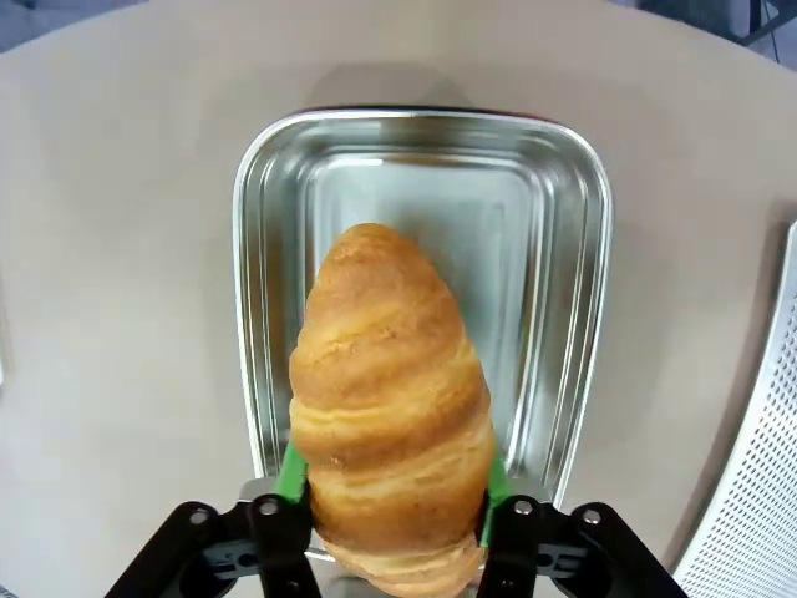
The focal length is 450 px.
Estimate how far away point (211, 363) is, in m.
0.222
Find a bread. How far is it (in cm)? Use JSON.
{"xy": [391, 429], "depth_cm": 10.0}
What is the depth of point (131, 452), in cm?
24.8
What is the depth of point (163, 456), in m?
0.245
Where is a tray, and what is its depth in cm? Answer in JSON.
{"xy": [502, 196], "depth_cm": 18.4}
